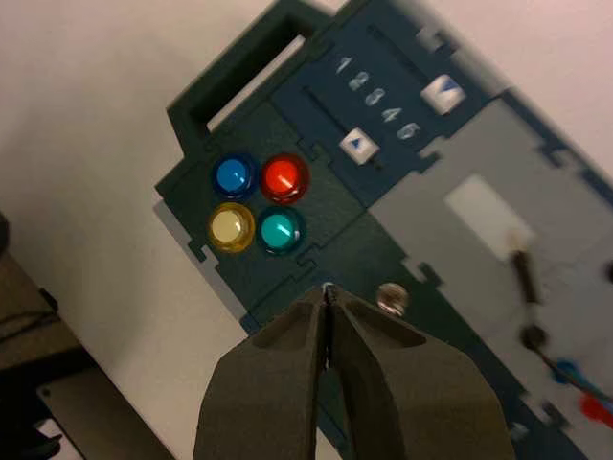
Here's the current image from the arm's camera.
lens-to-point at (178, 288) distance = 36.5 cm
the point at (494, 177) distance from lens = 23.4 cm
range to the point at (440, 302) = 23.5 cm
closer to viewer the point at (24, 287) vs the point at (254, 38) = the point at (254, 38)
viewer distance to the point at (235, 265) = 26.3 cm
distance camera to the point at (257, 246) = 26.0 cm
